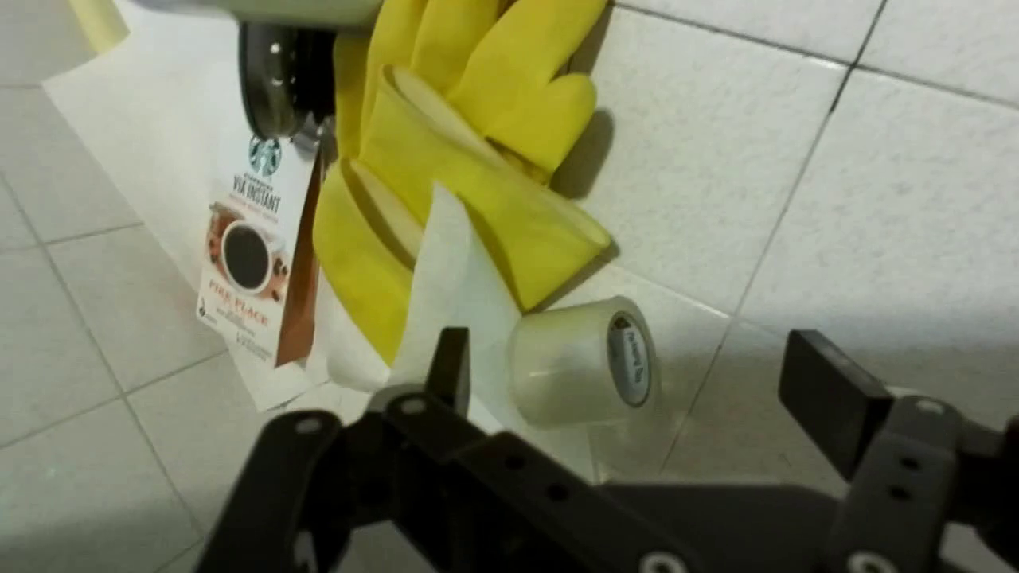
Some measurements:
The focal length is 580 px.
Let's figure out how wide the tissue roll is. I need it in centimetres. approximately 7.0cm
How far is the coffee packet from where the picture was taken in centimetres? approximately 39.1cm
